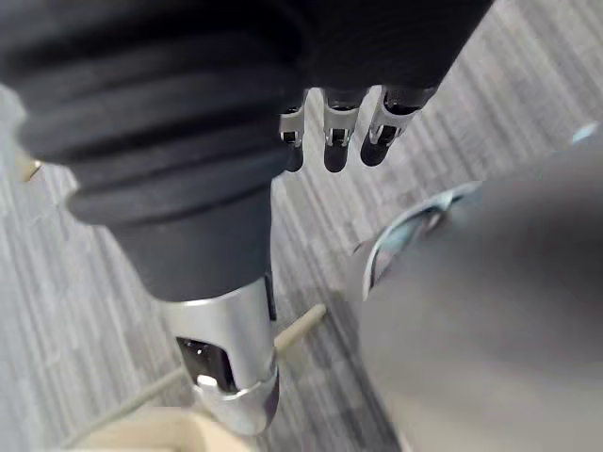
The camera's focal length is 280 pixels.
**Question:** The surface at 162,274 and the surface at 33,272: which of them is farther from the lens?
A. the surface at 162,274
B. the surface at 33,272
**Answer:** B

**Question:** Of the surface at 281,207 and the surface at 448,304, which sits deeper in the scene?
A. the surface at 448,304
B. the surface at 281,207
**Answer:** B

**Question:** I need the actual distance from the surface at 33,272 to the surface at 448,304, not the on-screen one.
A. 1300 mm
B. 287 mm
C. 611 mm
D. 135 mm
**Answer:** A

